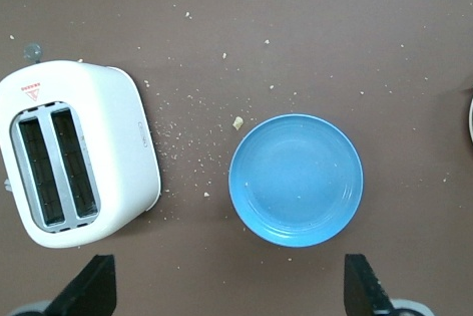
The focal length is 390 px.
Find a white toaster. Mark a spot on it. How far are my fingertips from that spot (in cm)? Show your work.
Where the fingertips would meet: pixel (231, 262), depth: about 16.4 cm
White toaster: pixel (75, 140), depth: about 46.4 cm
Ahead = object depth - fingertip depth = 46.4 - 16.4 = 30.0 cm
Right of the fingertips: about -20.6 cm
Down from the fingertips: about -3.2 cm
Distance = sqrt(ahead^2 + right^2 + down^2) = sqrt(30.0^2 + (-20.6)^2 + (-3.2)^2) = 36.5 cm
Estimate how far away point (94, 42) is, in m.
0.609
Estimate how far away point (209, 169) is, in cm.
60.5
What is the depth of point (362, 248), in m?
0.594
